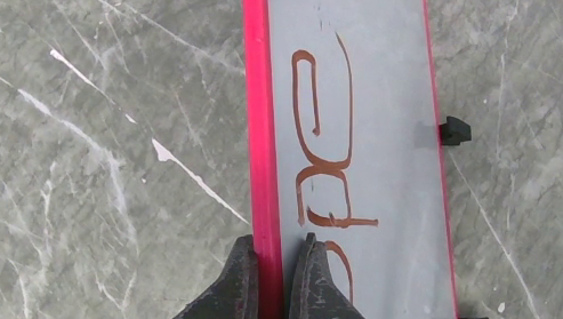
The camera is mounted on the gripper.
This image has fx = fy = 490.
Which object lies further away from the lens, the letters at pixel (315,101) or the surface at (439,188)? Tell me briefly.
The surface at (439,188) is the more distant one.
Which is at a greater distance from the camera, the surface at (525,0) or the surface at (125,288)? Tell me briefly.
The surface at (525,0) is the more distant one.
From this vantage point, how far off is the surface at (171,130) (cm)? Tell me briefly.
About 40.1 centimetres from the camera.
Say the depth of the surface at (62,52). (in cm) Tell me briefly.
41.3 centimetres or so.
What depth would a depth sensor at the camera report for the surface at (87,239) (cm)? Tell me briefly.
Maybe 38.1 centimetres.
So how far away from us is the surface at (215,90) in this picture (cm)? Tell me briefly.
The depth is 41.0 centimetres.
How far is the letters at pixel (315,101) located from the surface at (125,288) (cm)? Tell me briefly.
Estimated: 27.0 centimetres.
